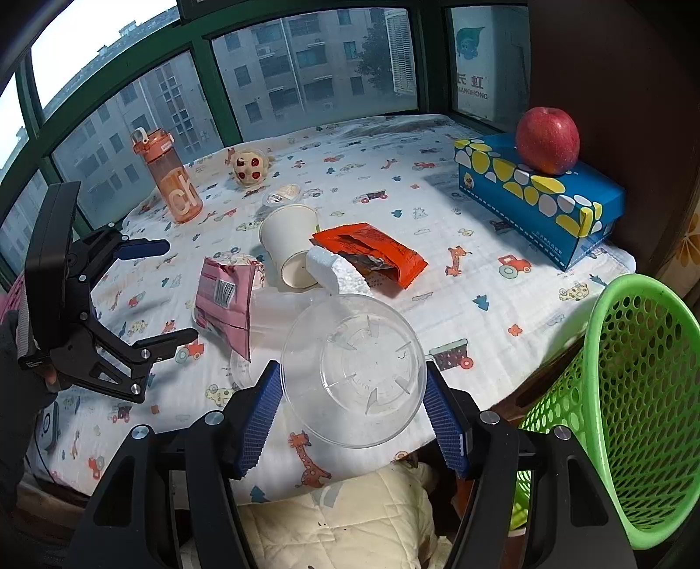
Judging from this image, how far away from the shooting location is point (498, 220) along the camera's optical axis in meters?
0.32

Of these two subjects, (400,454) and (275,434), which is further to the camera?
(275,434)

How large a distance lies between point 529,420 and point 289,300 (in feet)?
1.08

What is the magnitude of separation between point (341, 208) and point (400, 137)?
345 millimetres

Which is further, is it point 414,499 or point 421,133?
point 421,133

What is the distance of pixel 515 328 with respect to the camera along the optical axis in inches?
8.34

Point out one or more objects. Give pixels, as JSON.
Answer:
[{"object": "green basket", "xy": [630, 394]}]

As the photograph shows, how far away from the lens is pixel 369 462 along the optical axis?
0.558 feet

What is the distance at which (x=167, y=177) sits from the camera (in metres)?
0.41

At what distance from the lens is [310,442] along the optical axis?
0.19 m

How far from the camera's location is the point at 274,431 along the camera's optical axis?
19.5 cm

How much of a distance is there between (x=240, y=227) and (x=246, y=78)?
1.548ft

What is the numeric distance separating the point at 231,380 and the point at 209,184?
1.915ft

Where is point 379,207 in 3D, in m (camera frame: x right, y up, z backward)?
(0.043, 0.133, -0.377)

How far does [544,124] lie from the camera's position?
18.7 cm

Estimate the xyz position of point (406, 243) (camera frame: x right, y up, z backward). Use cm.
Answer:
(6.9, 6.6, -31.6)

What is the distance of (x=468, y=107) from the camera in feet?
2.54

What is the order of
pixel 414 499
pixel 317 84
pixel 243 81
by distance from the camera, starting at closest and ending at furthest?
pixel 414 499 < pixel 243 81 < pixel 317 84
